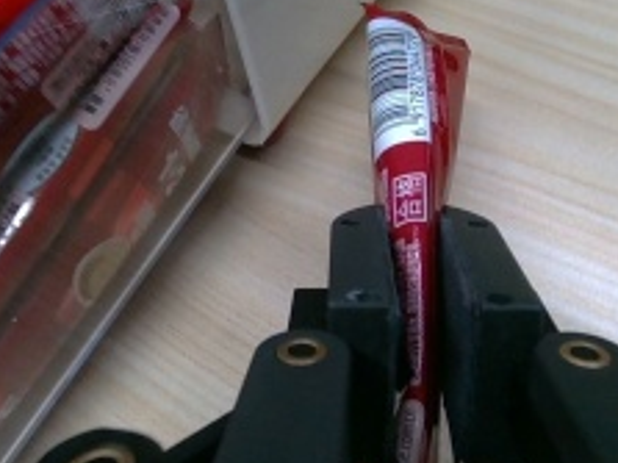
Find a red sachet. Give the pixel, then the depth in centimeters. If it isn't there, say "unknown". 405,156, 9.9 centimetres
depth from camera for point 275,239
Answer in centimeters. Approx. 14.6 centimetres
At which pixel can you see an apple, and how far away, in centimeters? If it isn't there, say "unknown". unknown
